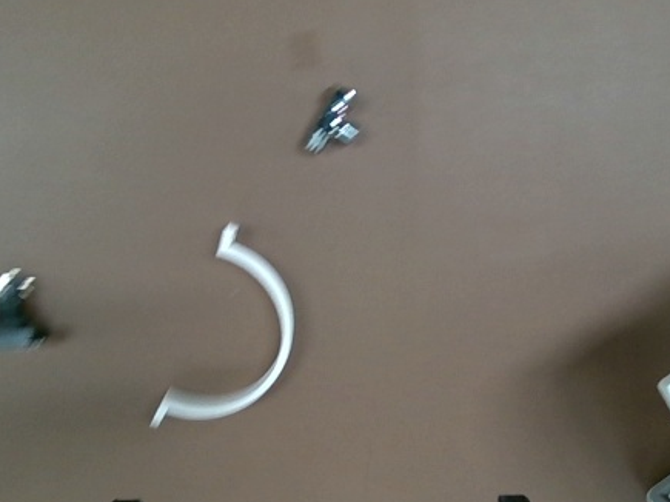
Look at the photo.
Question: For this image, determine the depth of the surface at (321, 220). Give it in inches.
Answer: ~21.9in

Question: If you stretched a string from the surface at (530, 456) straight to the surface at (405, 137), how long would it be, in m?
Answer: ~0.347m

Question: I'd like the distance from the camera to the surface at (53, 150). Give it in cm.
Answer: ~53.5cm

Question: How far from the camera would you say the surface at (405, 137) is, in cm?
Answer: ~55.0cm

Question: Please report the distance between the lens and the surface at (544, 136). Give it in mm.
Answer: ~557mm

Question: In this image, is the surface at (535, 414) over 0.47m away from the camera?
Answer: yes

